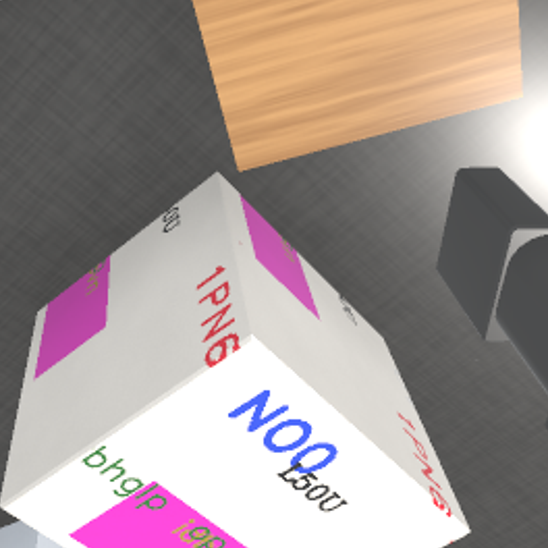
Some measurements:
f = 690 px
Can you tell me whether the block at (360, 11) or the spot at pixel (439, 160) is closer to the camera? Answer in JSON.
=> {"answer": "block at (360, 11)"}
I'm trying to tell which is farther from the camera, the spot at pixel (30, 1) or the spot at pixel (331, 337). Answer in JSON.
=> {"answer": "spot at pixel (331, 337)"}
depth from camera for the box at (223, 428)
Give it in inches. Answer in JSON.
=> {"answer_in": 6.5}
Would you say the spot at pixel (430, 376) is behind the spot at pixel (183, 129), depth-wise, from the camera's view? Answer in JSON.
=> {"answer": true}
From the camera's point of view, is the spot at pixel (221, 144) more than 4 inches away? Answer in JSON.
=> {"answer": true}
